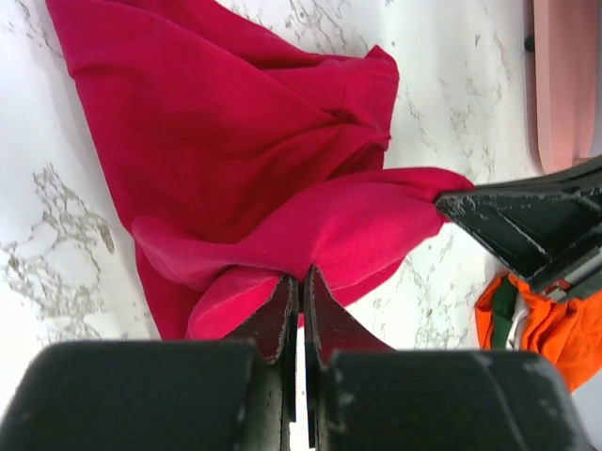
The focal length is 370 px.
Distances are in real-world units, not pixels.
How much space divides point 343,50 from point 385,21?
6.0 cm

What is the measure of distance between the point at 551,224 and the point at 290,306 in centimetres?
20.7

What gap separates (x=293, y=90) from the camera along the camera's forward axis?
260mm

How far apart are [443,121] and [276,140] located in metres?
0.23

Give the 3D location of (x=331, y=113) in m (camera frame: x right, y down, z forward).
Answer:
(0.019, -0.086, 0.280)

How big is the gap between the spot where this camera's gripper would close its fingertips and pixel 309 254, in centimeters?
0.8

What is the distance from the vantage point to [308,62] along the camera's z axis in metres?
0.27

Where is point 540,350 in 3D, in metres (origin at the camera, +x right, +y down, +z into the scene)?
(0.320, 0.170, 0.499)

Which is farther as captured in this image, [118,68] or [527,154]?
[527,154]

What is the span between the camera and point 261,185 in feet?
0.89

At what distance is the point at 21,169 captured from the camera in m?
0.20

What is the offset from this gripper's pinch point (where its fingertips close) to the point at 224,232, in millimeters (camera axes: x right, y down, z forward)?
(-57, -15, 115)

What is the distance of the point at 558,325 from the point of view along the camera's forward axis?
0.48m

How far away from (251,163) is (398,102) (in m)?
0.18

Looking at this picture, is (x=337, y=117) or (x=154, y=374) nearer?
(x=154, y=374)

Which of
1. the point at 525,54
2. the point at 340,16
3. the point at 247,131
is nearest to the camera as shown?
the point at 247,131

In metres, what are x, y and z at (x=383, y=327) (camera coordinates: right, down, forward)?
(0.083, 0.109, 0.397)

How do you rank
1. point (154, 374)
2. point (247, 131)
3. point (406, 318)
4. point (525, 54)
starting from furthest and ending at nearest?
point (525, 54), point (406, 318), point (247, 131), point (154, 374)

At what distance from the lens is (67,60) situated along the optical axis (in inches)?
7.71

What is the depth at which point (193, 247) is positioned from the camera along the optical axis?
0.19m

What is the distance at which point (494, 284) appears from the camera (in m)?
0.51

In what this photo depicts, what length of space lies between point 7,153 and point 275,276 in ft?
0.54

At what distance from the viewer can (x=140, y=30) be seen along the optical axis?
0.20 metres

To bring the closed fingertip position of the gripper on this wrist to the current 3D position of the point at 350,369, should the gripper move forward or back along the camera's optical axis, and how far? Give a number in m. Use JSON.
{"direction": "back", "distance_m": 0.117}

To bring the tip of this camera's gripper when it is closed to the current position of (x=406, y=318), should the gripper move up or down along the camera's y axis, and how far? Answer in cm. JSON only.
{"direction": "down", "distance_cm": 8.7}

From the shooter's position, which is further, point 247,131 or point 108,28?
point 247,131

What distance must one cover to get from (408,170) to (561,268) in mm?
110
